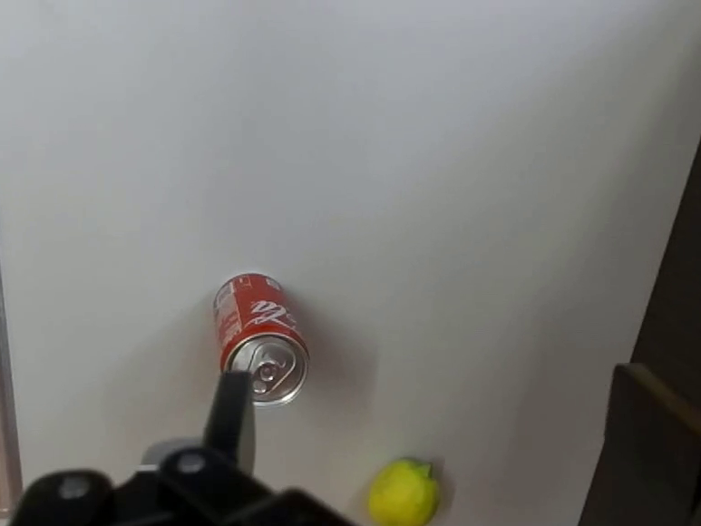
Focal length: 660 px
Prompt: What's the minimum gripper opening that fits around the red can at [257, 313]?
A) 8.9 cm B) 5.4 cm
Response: B

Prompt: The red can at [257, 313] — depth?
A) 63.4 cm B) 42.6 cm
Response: B

